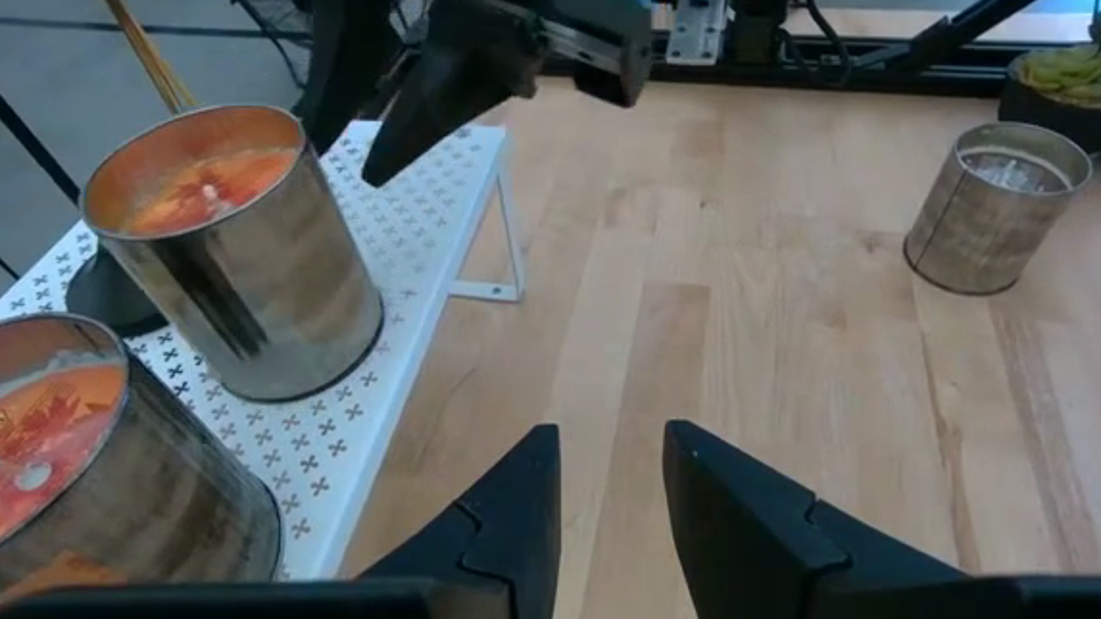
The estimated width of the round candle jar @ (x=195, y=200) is 7 cm.
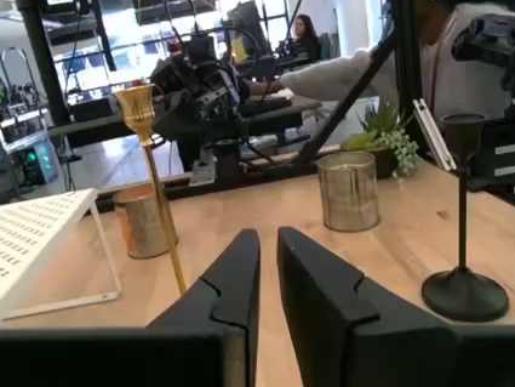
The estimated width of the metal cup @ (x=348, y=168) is 7 cm.
